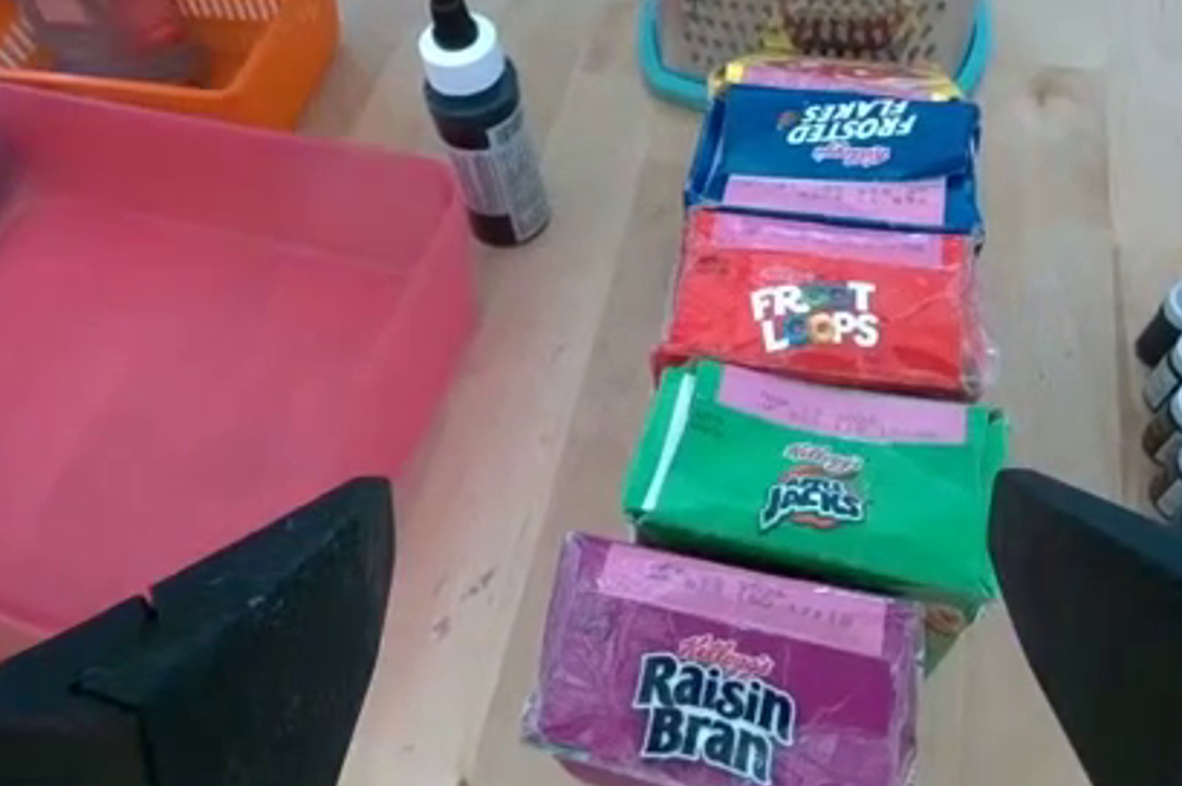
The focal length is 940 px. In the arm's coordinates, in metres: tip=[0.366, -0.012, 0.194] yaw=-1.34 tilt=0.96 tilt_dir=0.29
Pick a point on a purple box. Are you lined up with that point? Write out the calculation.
Purple box: pixel (729, 677)
Going straight down, the gripper lands at: (689, 683)
Offset right in the image ≈ 0.007 m
Offset up in the image ≈ 0.000 m
Image right, in the arm's axes = (cos(yaw), sin(yaw)) = (cos(-1.34), sin(-1.34)) = (0.229, -0.973)
Image up, in the arm's axes = (-sin(yaw), cos(yaw)) = (0.973, 0.229)
Move = offset right · image right + offset up · image up = 0.007 · (0.229, -0.973) + 0.000 · (0.973, 0.229) = (0.002, -0.007) m
Target = tip + move = (0.366, -0.012) + (0.002, -0.007) = (0.368, -0.019) m
Length of the move = √(0.002² + (-0.007)²) = 0.007 m
Lined up (within 0.02 m)? 0.007 < 0.02, so yes
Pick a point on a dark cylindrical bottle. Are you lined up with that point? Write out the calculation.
Dark cylindrical bottle: pixel (472, 88)
Going straight down, the gripper lands at: (689, 683)
Offset right in the image ≈ -0.063 m
Offset up in the image ≈ 0.207 m
Image right, in the arm's axes = (cos(yaw), sin(yaw)) = (cos(-1.34), sin(-1.34)) = (0.229, -0.973)
Image up, in the arm's axes = (-sin(yaw), cos(yaw)) = (0.973, 0.229)
Move = offset right · image right + offset up · image up = -0.063 · (0.229, -0.973) + 0.207 · (0.973, 0.229) = (0.187, 0.109) m
Target = tip + move = (0.366, -0.012) + (0.187, 0.109) = (0.553, 0.097) m
Length of the move = √(0.187² + 0.109²) = 0.216 m
Lined up (within 0.02 m)? 0.216 ≥ 0.02, so no
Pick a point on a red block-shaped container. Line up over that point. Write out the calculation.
Red block-shaped container: pixel (102, 316)
Going straight down, the gripper lands at: (689, 683)
Offset right in the image ≈ -0.237 m
Offset up in the image ≈ 0.185 m
Image right, in the arm's axes = (cos(yaw), sin(yaw)) = (cos(-1.34), sin(-1.34)) = (0.229, -0.973)
Image up, in the arm's axes = (-sin(yaw), cos(yaw)) = (0.973, 0.229)
Move = offset right · image right + offset up · image up = -0.237 · (0.229, -0.973) + 0.185 · (0.973, 0.229) = (0.126, 0.273) m
Target = tip + move = (0.366, -0.012) + (0.126, 0.273) = (0.492, 0.261) m
Length of the move = √(0.126² + 0.273²) = 0.301 m
Lined up already (within 0.02 m)? 0.301 ≥ 0.02, so no
